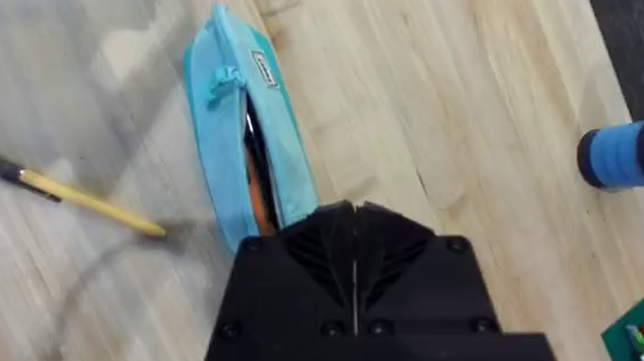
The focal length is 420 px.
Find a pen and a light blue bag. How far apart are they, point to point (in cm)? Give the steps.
Pen: at (21, 177), depth: about 32.1 cm
Light blue bag: at (230, 64), depth: about 30.4 cm
Gap across the image: about 18.4 cm
Depth gap = 32.1 - 30.4 = 1.7 cm
Total distance = sqrt(gap across the image^2 + depth gap^2) = sqrt(18.4^2 + 1.7^2) = 18.5 cm
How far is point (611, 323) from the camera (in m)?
0.516
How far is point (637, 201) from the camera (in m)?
0.541
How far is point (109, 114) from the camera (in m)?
0.350
